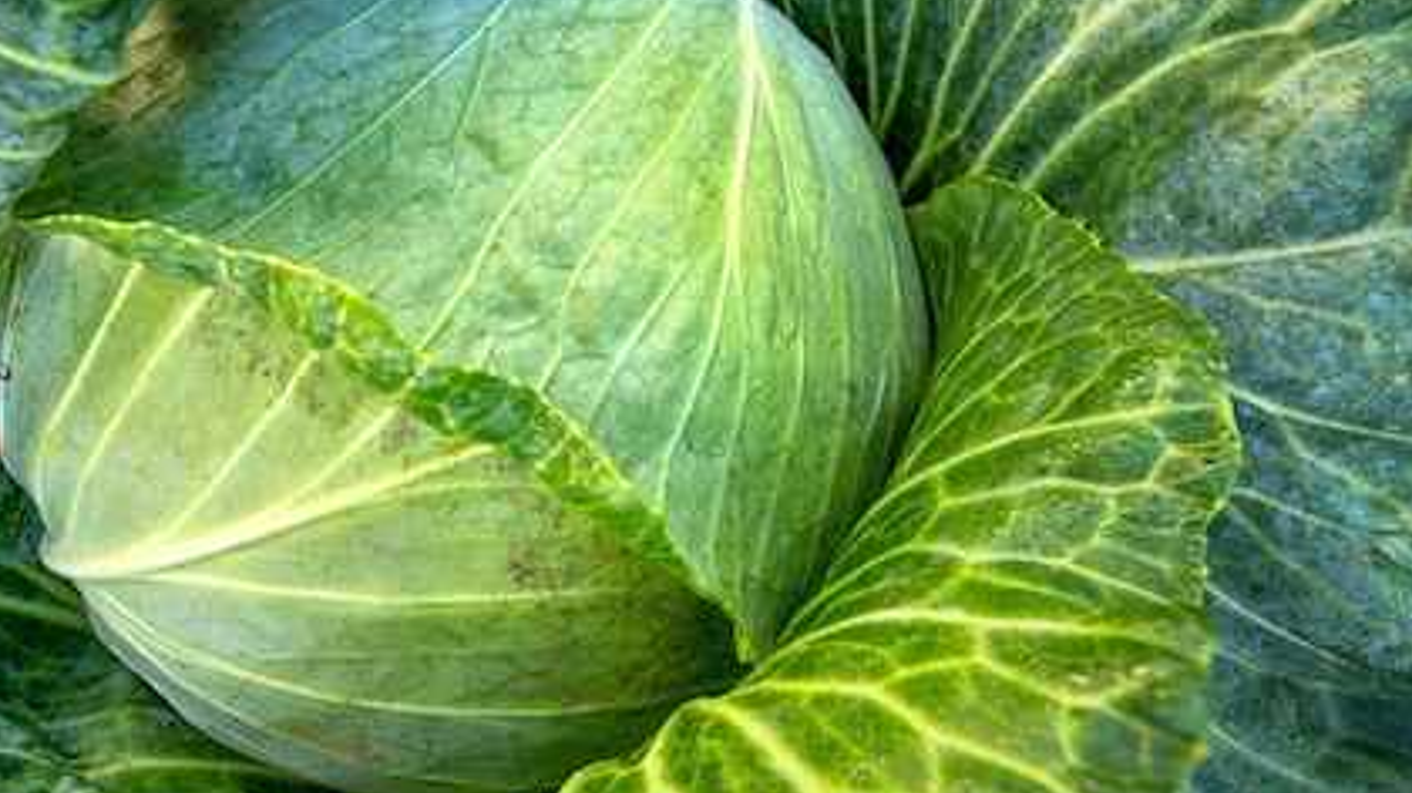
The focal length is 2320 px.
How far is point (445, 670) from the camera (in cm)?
47.2
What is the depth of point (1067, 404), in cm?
45.4
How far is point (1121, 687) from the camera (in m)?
0.396
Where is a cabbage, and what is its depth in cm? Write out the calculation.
Location: (455, 341)
Endpoints: (139, 670), (771, 11)
Size in the image = √((771 − 139)² + (670 − 11)²) = 913 px
Real size ≈ 18.5 cm
Depth = focal length × real size ÷ size in the image = 2320 × 18.5 ÷ 913 = 47.0 cm
